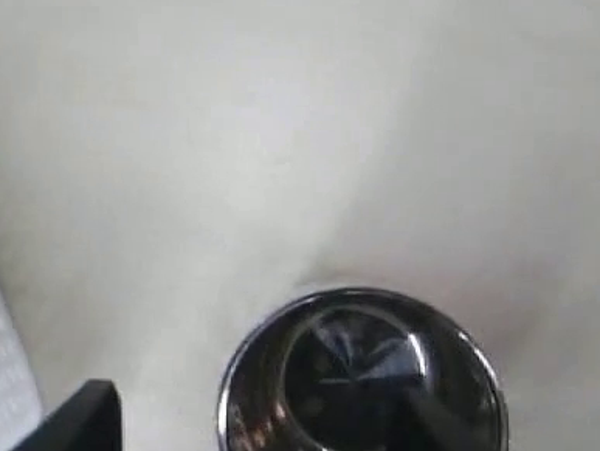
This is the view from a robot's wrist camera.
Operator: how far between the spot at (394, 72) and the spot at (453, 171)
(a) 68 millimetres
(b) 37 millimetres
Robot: b
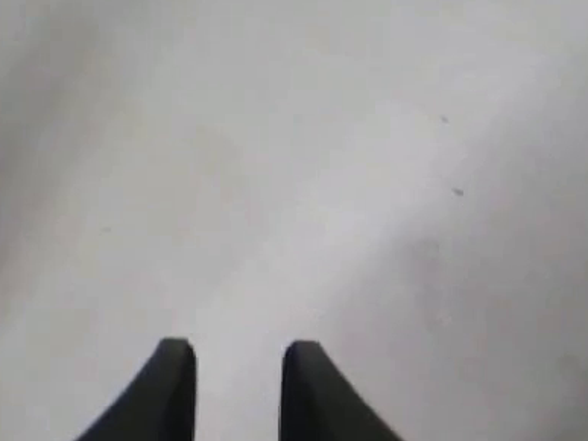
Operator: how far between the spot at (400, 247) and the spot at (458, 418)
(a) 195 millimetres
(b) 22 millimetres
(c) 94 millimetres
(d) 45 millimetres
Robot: d
